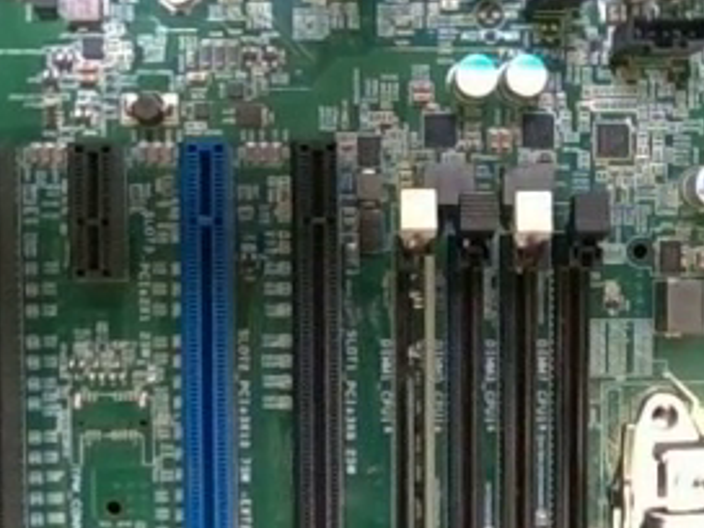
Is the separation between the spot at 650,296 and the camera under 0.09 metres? no
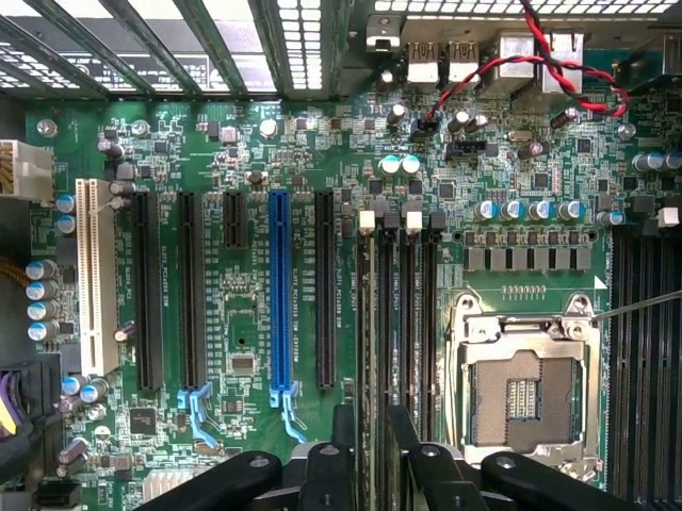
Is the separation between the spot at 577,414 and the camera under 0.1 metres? no
